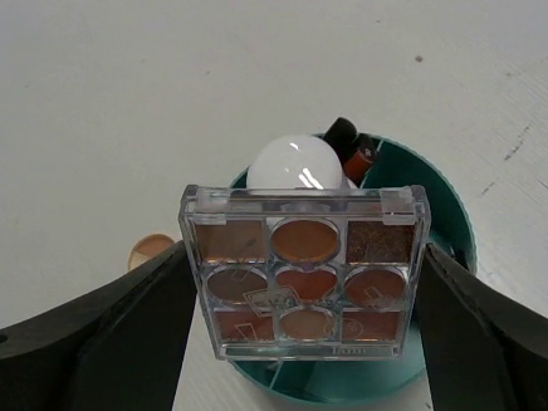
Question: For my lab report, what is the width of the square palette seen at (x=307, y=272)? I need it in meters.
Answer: 0.063 meters

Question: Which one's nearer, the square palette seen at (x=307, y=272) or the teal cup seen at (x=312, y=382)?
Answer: The square palette

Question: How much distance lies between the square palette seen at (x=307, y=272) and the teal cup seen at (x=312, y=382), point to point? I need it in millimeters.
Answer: 176 millimeters

